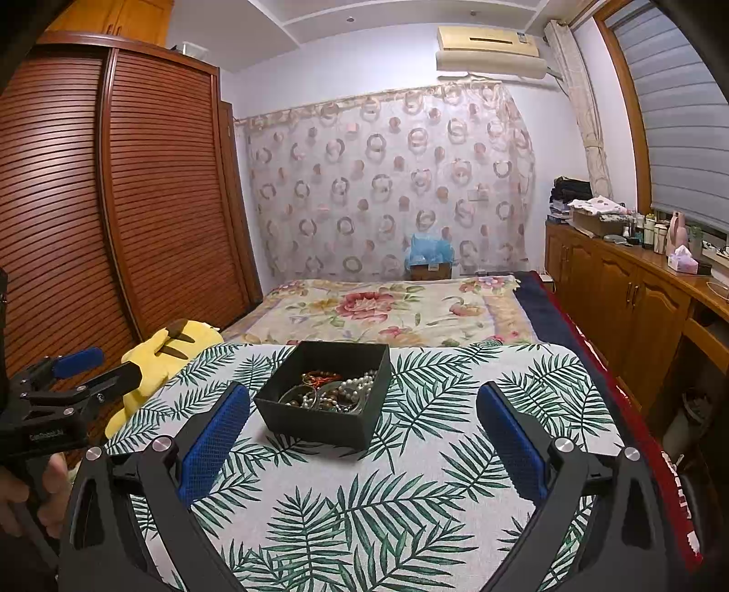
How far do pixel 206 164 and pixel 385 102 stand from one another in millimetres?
1420

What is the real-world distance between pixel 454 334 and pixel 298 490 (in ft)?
2.781

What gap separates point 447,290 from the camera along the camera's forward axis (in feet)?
4.443

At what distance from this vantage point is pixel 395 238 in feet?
7.059

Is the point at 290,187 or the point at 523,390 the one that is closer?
the point at 523,390

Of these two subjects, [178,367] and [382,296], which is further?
[382,296]

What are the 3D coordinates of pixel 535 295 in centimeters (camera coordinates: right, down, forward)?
(80.7, -5.7, 114.1)

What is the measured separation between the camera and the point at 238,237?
4.570 feet

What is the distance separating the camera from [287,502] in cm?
21.5

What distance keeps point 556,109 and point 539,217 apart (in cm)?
97.9

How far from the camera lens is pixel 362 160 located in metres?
1.942

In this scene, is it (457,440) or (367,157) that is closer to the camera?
(457,440)

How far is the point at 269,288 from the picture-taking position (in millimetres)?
2502

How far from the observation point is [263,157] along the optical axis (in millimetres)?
2027

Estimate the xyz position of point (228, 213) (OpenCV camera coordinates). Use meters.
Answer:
(-0.695, -0.485, 1.282)

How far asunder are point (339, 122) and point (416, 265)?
50.56 inches

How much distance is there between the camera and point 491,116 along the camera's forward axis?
1.587 metres
